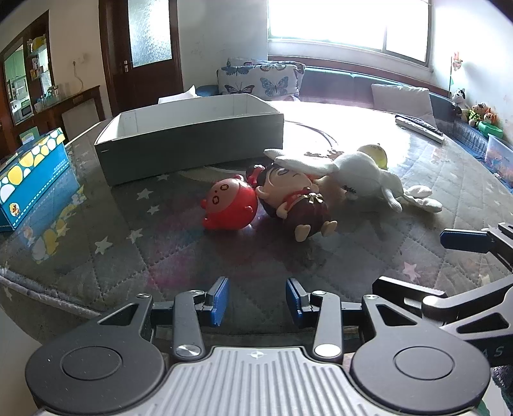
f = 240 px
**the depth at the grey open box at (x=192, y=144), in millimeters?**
309 mm.

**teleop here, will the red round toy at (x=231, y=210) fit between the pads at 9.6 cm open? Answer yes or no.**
Yes.

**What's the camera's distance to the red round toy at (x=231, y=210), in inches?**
8.0 in.

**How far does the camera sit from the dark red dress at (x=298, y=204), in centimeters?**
19.6 cm.

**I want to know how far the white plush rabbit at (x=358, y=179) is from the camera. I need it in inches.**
9.5 in.

